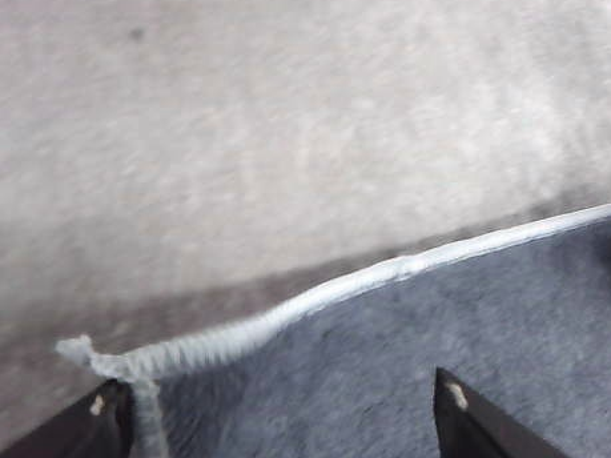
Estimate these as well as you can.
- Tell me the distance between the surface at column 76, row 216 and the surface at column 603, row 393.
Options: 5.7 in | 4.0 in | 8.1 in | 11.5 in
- 8.1 in
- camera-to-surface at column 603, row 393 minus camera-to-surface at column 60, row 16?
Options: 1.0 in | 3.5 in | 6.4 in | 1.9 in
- 3.5 in
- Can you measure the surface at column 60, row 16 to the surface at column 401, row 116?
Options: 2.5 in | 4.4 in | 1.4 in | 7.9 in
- 4.4 in
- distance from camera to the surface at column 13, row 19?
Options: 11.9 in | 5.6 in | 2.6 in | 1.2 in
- 5.6 in
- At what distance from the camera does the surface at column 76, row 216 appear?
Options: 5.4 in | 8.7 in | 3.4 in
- 5.4 in
